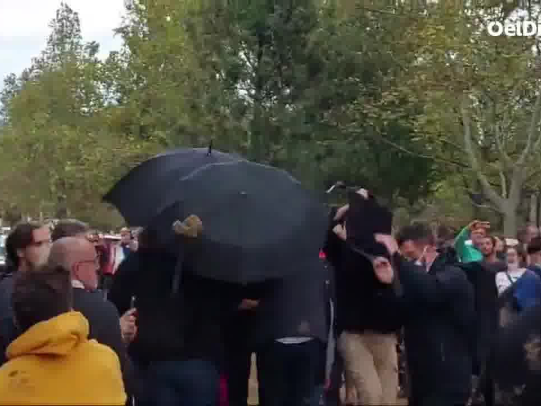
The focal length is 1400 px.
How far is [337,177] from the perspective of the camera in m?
42.0

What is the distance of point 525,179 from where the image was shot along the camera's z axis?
39066 mm

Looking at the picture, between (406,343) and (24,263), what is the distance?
317 cm

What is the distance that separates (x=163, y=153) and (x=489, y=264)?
5.16 metres

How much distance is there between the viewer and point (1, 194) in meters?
73.3

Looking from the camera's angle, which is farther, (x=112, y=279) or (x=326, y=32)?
(x=326, y=32)

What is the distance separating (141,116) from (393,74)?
16.2 m

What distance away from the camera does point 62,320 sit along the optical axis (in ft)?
15.5

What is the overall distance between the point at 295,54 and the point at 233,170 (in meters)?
33.2

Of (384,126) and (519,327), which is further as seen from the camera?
(384,126)

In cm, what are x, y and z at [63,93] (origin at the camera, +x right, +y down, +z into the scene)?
(-931, -492, 6327)

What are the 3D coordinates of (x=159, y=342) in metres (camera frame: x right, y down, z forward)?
(-0.62, 0.78, 7.81)

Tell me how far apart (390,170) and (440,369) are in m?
33.5

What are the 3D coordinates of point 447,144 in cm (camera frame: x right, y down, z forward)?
(514, -170, 4071)

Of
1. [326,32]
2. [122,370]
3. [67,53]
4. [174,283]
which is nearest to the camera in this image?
[122,370]

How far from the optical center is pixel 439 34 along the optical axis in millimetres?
33998

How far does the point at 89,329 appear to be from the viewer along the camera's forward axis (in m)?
6.22

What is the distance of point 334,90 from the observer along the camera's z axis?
41.1 meters

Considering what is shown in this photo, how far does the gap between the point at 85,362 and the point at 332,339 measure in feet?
17.5

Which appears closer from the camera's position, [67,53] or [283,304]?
[283,304]

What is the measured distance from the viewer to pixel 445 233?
14.5 metres

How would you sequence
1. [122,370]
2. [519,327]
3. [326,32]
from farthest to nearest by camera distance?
1. [326,32]
2. [122,370]
3. [519,327]

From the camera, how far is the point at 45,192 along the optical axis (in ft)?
216
